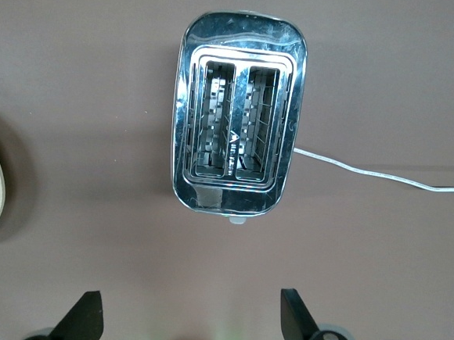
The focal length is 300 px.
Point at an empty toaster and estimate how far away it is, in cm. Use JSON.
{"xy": [238, 112], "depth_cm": 37.4}
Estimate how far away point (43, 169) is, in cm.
57.7
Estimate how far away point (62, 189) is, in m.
0.59
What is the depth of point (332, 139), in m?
0.56
